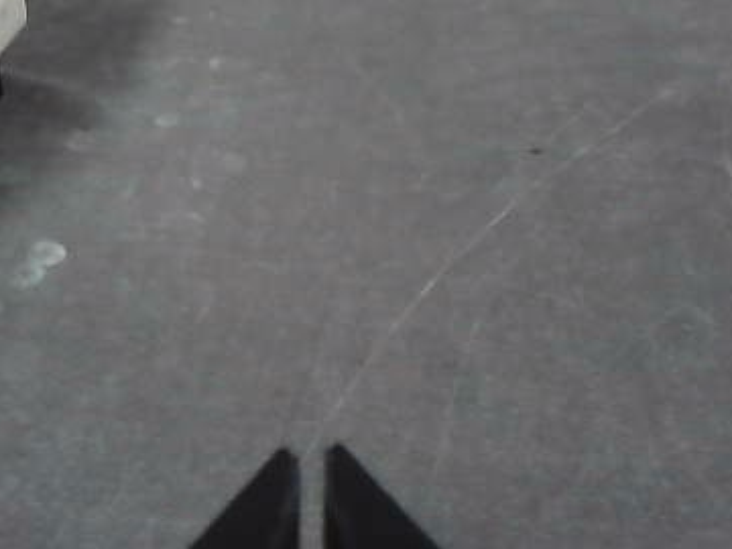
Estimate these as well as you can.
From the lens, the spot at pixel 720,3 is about 674 mm away.
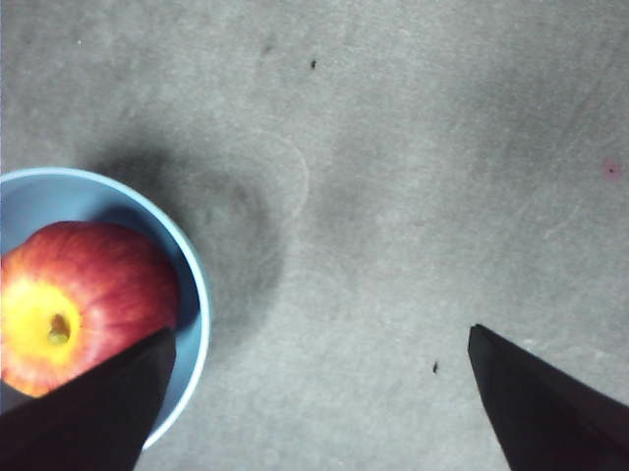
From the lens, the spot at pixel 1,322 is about 160 mm away.
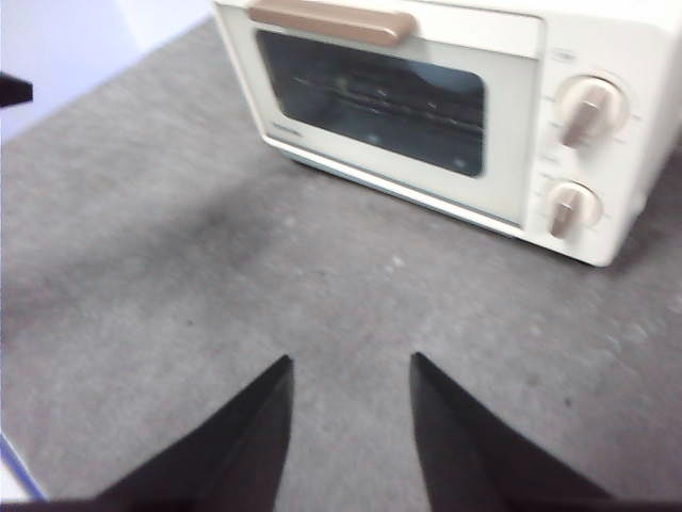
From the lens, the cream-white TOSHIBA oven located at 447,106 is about 349 mm away.
